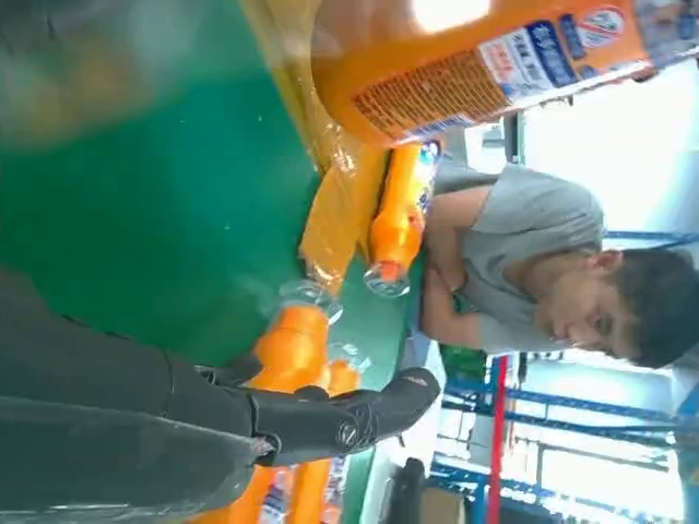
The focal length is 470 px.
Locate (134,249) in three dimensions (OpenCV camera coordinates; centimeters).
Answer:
(-13.5, -0.8, 28.8)

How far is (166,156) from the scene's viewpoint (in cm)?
30.9

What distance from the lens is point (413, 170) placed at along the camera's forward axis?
26.55 inches

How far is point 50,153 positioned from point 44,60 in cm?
4.6

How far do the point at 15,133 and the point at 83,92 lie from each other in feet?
0.155

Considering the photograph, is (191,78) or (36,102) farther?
(191,78)

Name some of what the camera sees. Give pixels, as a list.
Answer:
- bottle (468,60)

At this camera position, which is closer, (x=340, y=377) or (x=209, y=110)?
(x=209, y=110)

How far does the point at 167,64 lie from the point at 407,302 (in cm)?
68.6

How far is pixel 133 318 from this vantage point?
0.953 feet

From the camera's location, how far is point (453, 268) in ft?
3.253

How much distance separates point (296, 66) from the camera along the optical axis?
0.463 meters

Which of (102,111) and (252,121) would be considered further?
(252,121)

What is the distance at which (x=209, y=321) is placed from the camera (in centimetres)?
36.8

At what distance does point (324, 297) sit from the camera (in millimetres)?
455

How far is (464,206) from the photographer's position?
0.929 meters

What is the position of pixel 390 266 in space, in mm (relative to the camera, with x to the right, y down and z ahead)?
(55, 7, 652)

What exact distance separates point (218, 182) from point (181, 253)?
7.0cm
